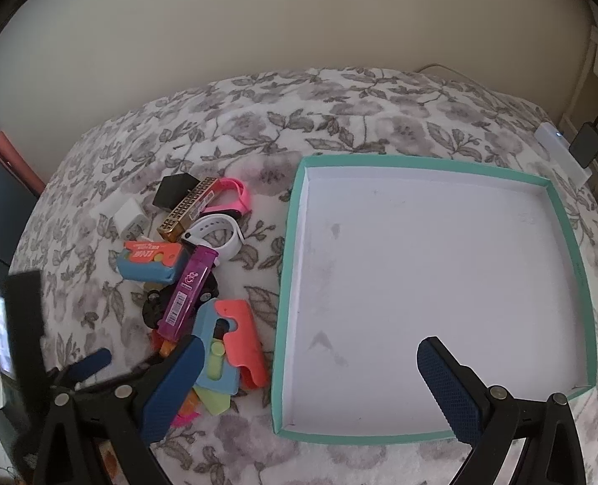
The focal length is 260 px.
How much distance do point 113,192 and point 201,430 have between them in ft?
1.096

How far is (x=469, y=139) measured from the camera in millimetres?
256

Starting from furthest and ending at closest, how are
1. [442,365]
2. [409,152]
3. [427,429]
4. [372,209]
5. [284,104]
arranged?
[284,104] > [409,152] > [372,209] > [427,429] > [442,365]

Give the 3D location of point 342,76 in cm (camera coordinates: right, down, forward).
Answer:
(7.0, -28.4, 36.6)

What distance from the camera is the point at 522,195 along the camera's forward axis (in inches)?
8.10

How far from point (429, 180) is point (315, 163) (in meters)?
0.116

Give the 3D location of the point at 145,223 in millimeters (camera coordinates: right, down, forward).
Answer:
(-183, -26, 269)

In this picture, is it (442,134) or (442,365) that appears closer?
(442,365)

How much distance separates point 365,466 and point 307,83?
0.488 meters

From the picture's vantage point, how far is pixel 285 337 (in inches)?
6.55

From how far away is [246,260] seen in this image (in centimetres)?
22.7

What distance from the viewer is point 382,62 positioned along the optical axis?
37.9 cm

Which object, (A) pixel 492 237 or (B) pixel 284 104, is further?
(B) pixel 284 104

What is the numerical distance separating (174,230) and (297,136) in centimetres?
18.1

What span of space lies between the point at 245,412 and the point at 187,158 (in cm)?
30.8

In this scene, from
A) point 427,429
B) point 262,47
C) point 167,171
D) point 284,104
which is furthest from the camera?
point 262,47

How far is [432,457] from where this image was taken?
11.9cm

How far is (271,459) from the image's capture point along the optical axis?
14.1 centimetres

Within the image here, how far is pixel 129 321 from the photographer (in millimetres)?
217

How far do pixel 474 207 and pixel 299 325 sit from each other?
0.659 feet

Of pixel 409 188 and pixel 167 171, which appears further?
pixel 167 171

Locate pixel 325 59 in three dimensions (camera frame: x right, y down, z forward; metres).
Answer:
(0.045, -0.351, 0.397)

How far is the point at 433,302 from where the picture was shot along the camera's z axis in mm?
177
